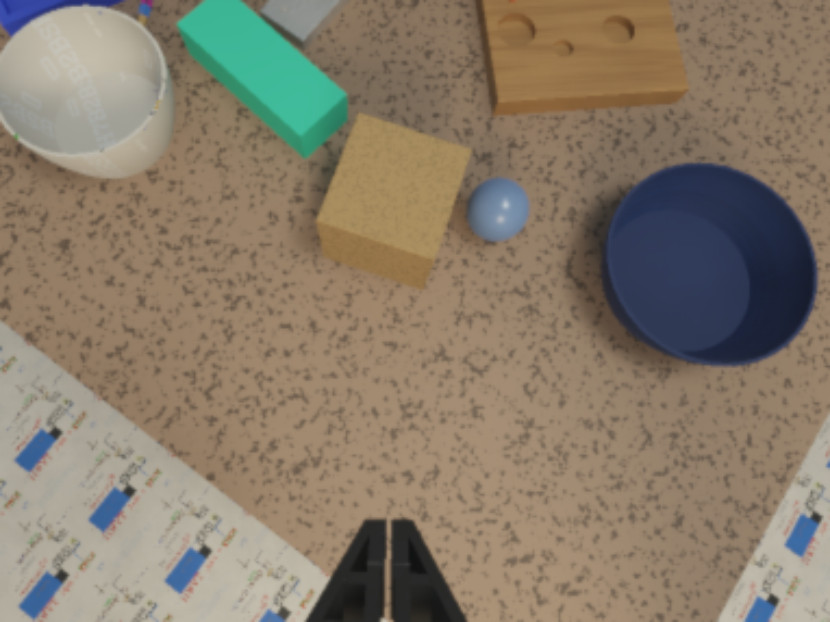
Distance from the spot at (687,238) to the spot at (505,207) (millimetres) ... 149 mm
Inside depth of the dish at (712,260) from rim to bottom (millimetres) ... 39 mm
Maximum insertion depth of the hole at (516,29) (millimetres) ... 7 mm
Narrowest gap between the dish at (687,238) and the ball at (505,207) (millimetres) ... 52 mm
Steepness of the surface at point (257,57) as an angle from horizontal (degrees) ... 0 deg
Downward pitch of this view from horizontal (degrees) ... 75 deg
